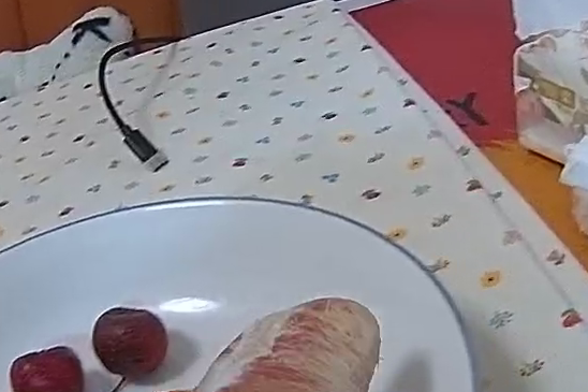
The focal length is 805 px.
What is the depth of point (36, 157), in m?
0.452
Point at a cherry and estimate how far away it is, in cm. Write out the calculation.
Position in the image: (131, 340)
Opposite edges: (92, 345), (167, 345)
Span in the image = 167 - 92 = 75 px
Actual span ≈ 2.5 cm
Depth = focal length · actual span / span in the image = 805 · 2.5 / 75 = 26.8 cm
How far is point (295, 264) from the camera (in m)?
0.262
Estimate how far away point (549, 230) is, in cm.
28.3
